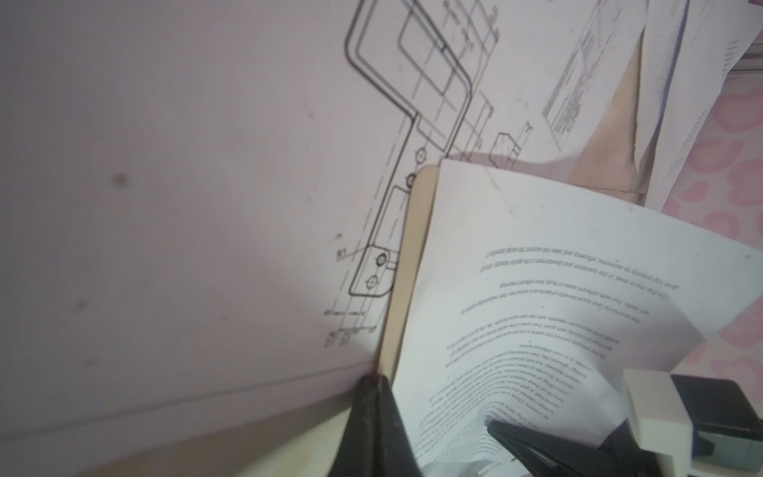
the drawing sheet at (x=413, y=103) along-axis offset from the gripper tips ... 0.7 cm
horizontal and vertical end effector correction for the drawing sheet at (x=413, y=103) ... right 1.0 cm; up 8.6 cm
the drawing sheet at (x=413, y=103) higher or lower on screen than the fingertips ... higher
